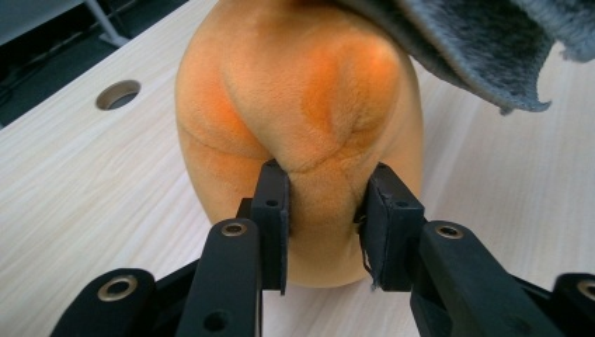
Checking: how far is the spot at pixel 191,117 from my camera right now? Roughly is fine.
10 centimeters
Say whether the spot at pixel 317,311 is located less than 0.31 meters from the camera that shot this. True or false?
true
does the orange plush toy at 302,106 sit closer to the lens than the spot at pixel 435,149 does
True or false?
true
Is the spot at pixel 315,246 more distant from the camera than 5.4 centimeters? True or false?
true
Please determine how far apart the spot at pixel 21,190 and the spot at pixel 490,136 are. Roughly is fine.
38 centimeters
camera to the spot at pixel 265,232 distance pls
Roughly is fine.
8 centimeters
